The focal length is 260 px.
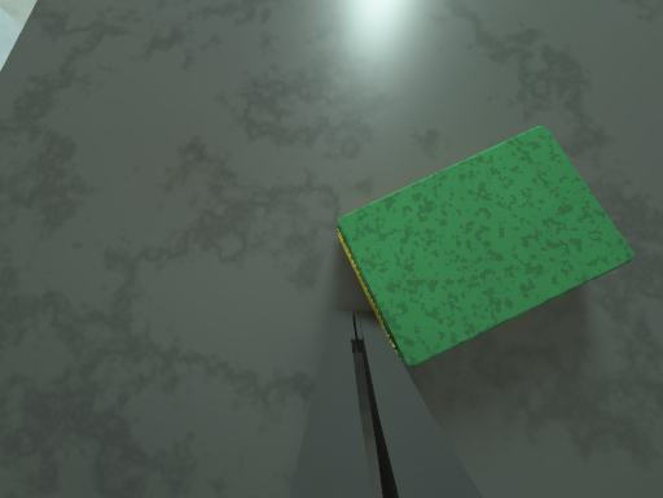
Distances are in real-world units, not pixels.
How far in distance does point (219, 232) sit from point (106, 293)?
68 millimetres

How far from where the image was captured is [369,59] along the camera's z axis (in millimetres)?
155

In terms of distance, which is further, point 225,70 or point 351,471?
point 225,70

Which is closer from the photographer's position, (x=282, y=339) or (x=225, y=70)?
(x=282, y=339)

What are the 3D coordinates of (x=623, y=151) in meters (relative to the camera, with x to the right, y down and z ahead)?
(0.158, -0.053, 0.139)

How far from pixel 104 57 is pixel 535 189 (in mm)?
259

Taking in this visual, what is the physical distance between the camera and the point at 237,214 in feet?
0.467

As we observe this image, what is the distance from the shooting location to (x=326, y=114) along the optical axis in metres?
0.150

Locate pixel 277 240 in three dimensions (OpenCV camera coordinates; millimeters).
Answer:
(-29, -5, 139)

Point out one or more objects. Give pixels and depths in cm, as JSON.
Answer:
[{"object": "sponge", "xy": [479, 244], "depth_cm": 10.9}]

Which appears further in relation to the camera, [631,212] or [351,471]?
[631,212]

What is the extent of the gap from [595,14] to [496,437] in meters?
0.243

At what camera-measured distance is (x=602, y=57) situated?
14.9 cm

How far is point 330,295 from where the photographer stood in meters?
0.133

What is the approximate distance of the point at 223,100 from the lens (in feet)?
0.509

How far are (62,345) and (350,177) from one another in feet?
0.578

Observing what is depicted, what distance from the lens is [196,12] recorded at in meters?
0.167

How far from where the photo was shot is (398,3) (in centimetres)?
16.1
